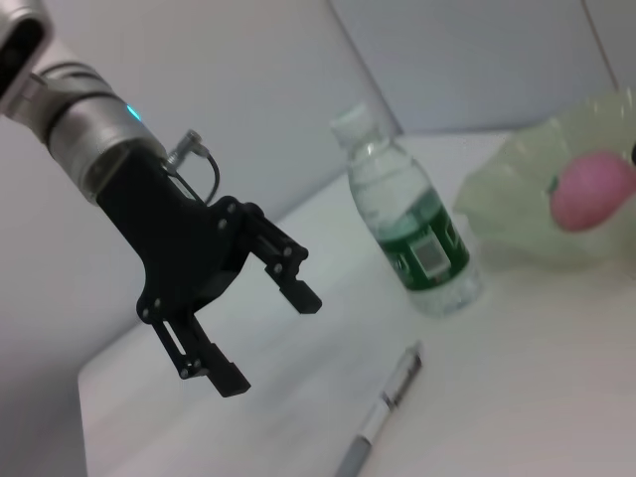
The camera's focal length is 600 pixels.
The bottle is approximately 5.8 cm in width.
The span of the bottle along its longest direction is 17.6 cm.
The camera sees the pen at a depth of 40.4 cm.
